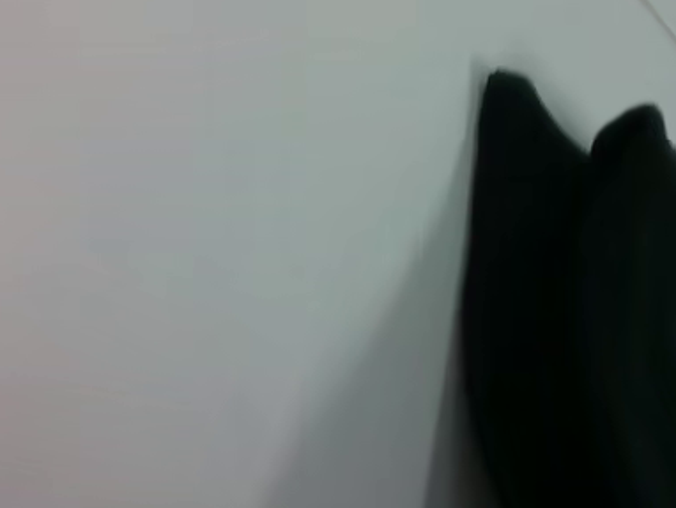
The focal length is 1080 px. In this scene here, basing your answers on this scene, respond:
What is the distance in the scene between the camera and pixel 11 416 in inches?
6.41

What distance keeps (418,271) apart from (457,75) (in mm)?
66

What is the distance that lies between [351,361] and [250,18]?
2.99 inches

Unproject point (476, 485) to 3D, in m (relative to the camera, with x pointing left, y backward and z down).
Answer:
(-0.030, -0.236, 0.051)

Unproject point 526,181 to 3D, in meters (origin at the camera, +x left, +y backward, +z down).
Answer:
(-0.050, -0.282, -0.019)

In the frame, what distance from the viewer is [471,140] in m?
0.279

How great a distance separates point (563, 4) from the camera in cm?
34.4

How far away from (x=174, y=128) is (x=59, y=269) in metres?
0.041

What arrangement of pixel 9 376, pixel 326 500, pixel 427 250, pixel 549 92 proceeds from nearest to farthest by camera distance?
pixel 9 376 → pixel 326 500 → pixel 427 250 → pixel 549 92

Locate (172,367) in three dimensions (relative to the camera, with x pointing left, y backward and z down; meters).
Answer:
(0.028, -0.187, 0.019)

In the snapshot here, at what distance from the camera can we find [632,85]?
0.364 m

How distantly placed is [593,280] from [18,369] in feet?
0.515

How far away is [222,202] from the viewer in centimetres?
20.7

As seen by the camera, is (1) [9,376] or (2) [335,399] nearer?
(1) [9,376]

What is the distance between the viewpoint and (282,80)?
23.1 centimetres

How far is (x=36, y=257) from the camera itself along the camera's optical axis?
6.87 inches

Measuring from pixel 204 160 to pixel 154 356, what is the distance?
0.139 feet

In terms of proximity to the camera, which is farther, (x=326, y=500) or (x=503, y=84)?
(x=503, y=84)

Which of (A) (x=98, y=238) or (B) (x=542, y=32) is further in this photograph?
(B) (x=542, y=32)

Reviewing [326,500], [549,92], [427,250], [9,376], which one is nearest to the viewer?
[9,376]

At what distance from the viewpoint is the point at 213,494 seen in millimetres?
185

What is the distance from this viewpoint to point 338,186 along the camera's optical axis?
23.4cm

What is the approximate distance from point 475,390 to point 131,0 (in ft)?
0.369
